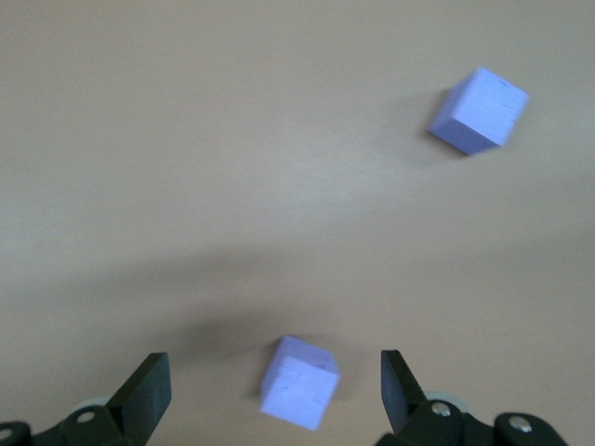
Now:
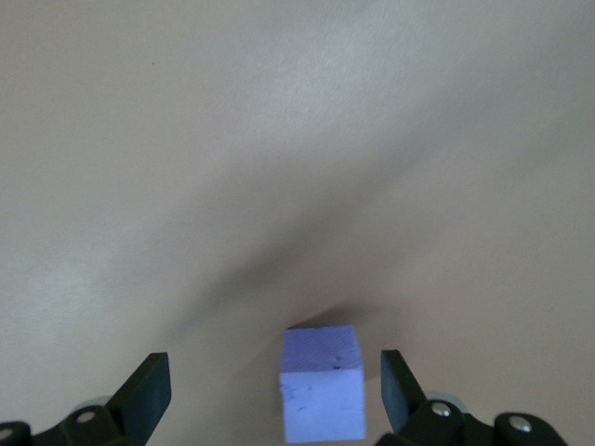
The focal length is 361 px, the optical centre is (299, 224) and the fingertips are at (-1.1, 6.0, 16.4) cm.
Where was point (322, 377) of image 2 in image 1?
[311, 370]
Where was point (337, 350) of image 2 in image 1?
[321, 360]
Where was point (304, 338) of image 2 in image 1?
[297, 344]
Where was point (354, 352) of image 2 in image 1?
[333, 365]
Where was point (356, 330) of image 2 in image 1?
[332, 354]
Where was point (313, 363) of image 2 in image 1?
[307, 360]
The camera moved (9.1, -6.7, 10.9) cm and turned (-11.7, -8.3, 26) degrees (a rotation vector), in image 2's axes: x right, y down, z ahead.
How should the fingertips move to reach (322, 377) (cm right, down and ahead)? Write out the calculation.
Match in image 1: (311, 370)
Lens distortion: small
With the camera's turn undone = (311, 370) rotated by (11.7, 8.3, -26) degrees = (406, 264)
Disparity in y = 264 - 377 = -113 px
Pixels from centre = 264 - 224 = 40 px
Depth = (focal length * move down - pixels from centre * move ahead) / disparity = (361 * (-6.7) - 40 * 10.9) / (-113) = (-2418.7 - 436) / (-113) = -2854.7 / (-113) = 25.3 cm
Right of the camera = (x - centre x) * depth / focal length = (322 - 299) * 25.3 / 361 = 1.6 cm
Down from the camera = (y - centre y) * depth / focal length = (377 - 224) * 25.3 / 361 = 10.7 cm
Offset = (right, down, depth) - fingertips = (1.6, 10.7, 25.3) - (-1.1, 6.0, 16.4) = (2.7, 4.7, 8.9) cm
Between the fingers? no
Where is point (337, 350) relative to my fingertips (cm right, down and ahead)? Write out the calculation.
Match in image 1: (321, 360)
Lens distortion: small
With the camera's turn undone = (321, 360) rotated by (11.7, 8.3, -26) degrees = (411, 252)
Disparity in y = 252 - 350 = -98 px
Pixels from centre = 252 - 224 = 28 px
Depth = (focal length * move down - pixels from centre * move ahead) / disparity = (361 * (-6.7) - 28 * 10.9) / (-98) = (-2418.7 - 305.2) / (-98) = -2723.9 / (-98) = 27.8 cm
Right of the camera = (x - centre x) * depth / focal length = (337 - 299) * 27.8 / 361 = 2.9 cm
Down from the camera = (y - centre y) * depth / focal length = (350 - 224) * 27.8 / 361 = 9.7 cm
Offset = (right, down, depth) - fingertips = (2.9, 9.7, 27.8) - (-1.1, 6.0, 16.4) = (4.0, 3.7, 11.4) cm
Between the fingers? no
